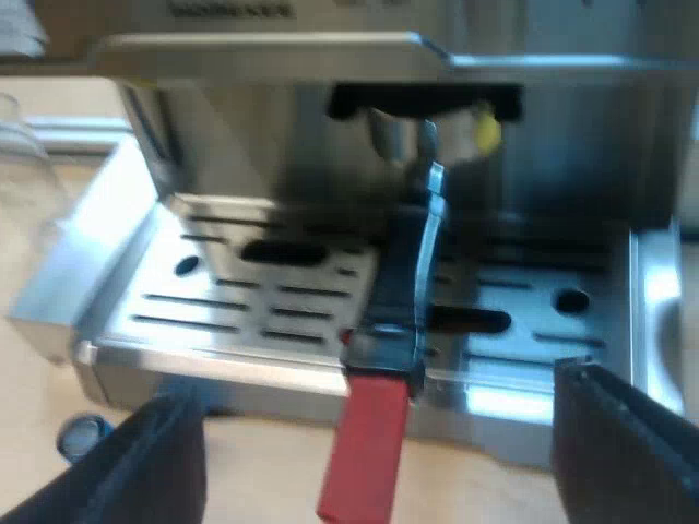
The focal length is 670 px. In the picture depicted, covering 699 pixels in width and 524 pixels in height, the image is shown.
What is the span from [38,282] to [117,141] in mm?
170

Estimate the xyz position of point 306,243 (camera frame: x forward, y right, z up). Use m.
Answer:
(0.400, -0.032, 0.018)

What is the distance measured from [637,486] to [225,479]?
12.62 inches

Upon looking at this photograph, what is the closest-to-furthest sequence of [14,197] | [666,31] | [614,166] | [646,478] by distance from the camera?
[646,478]
[666,31]
[614,166]
[14,197]

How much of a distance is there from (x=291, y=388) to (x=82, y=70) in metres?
0.18

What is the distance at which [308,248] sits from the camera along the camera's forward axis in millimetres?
398

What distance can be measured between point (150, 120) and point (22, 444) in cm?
21.0

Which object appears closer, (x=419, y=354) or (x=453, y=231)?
(x=419, y=354)

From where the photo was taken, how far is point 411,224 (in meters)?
0.26

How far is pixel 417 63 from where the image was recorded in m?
0.19

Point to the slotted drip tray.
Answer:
[218,300]

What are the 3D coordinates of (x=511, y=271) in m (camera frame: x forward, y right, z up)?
(0.362, 0.083, 0.001)

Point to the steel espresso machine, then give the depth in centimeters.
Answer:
[273,143], 38.7 centimeters

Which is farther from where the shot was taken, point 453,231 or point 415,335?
point 453,231

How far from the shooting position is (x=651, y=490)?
79 mm

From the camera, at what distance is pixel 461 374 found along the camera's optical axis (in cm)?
32.6

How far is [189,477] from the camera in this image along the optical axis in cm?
10.5

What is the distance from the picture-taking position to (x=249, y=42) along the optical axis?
20.1 centimetres

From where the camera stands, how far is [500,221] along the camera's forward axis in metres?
0.39
